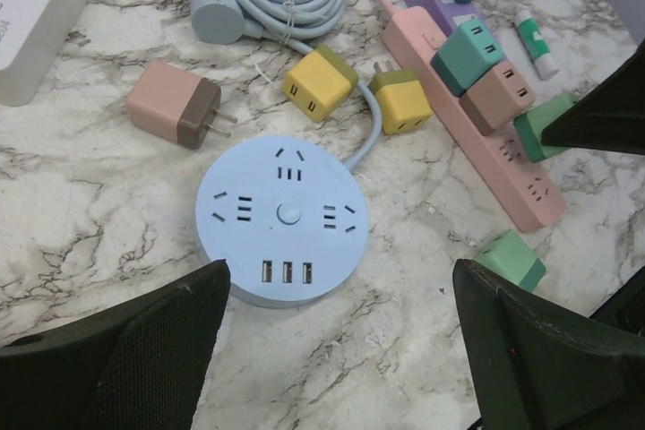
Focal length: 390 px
Against the green cube @ (508,257), is the white power strip @ (22,26) down or up in the picture?
up
fingertips short of the green cube @ (508,257) after moving the gripper 70 millimetres forward? Yes or no?
Yes
In the picture, is the green cube @ (508,257) further left or further right than the white power strip @ (22,26)?
right
